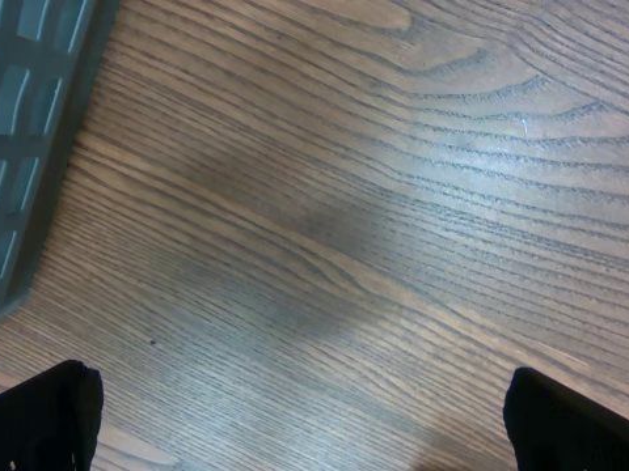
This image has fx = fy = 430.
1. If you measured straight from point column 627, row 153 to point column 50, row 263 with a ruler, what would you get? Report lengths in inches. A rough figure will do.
12 inches
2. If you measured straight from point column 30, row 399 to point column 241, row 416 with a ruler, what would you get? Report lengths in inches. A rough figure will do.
8 inches
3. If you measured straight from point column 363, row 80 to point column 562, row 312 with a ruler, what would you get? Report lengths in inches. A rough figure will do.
6 inches
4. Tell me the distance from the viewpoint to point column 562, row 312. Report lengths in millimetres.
229 millimetres
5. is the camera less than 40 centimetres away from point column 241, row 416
yes
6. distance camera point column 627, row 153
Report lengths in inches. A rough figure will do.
8 inches
